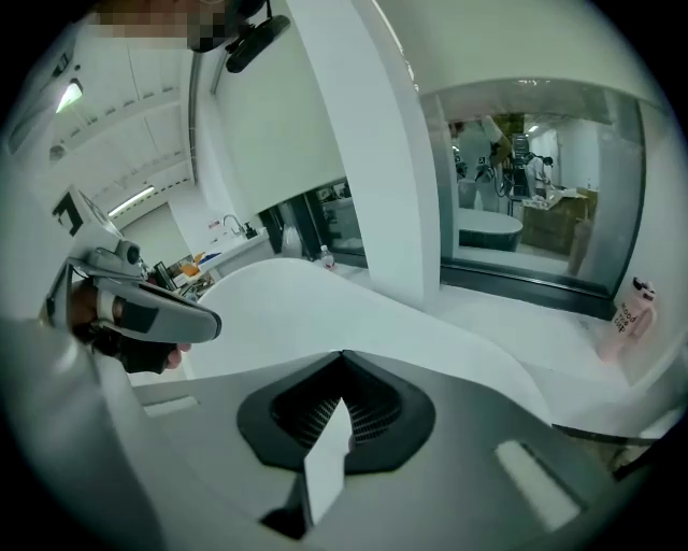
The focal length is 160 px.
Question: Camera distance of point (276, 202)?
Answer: 107.7cm

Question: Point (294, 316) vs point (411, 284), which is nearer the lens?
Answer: point (411, 284)

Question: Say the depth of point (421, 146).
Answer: 32.1cm

